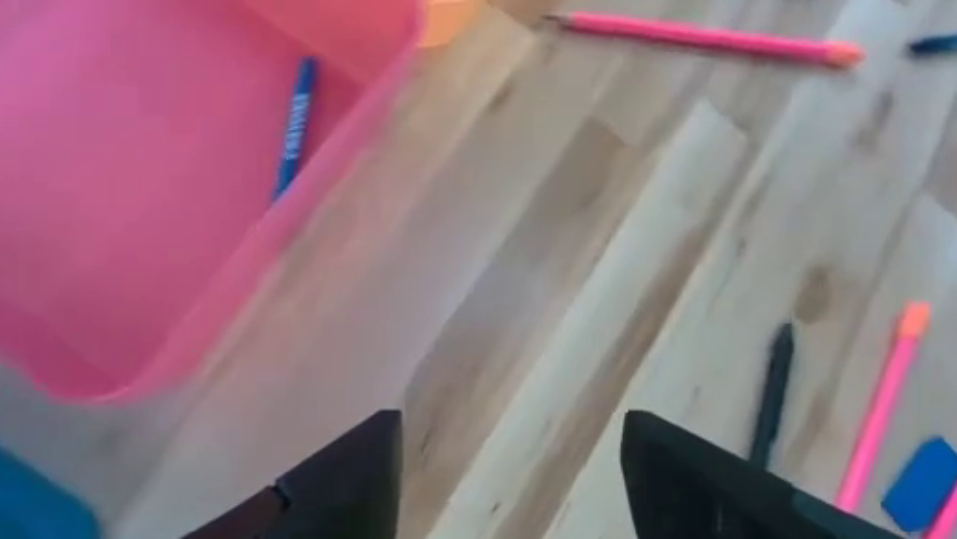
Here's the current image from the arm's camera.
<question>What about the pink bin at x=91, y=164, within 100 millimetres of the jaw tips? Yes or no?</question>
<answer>no</answer>
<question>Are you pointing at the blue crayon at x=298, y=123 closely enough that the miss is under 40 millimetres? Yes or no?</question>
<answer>no</answer>
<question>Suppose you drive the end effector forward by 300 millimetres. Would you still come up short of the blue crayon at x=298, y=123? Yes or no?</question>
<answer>no</answer>
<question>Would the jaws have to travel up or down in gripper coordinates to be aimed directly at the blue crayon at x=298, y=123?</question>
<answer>up</answer>
